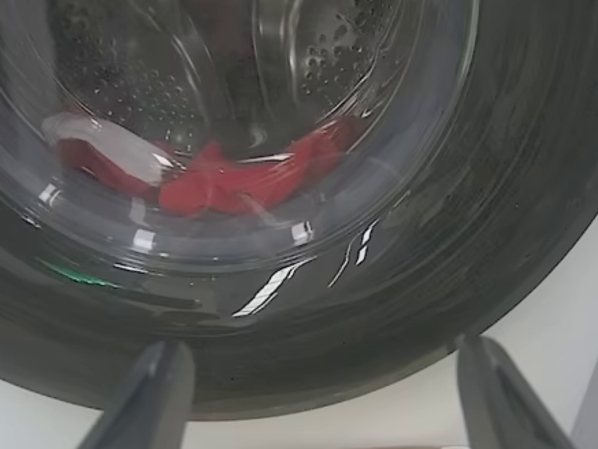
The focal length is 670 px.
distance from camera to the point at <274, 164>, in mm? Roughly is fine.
About 457 millimeters.
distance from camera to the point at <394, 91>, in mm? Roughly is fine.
About 402 millimeters.
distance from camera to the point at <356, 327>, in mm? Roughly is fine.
About 395 millimeters.
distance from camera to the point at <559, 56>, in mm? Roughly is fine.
About 326 millimeters.
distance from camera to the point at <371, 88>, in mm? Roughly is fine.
About 410 millimeters.
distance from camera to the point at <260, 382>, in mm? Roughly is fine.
About 418 millimeters.
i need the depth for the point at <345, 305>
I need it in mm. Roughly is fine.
The depth is 393 millimeters.
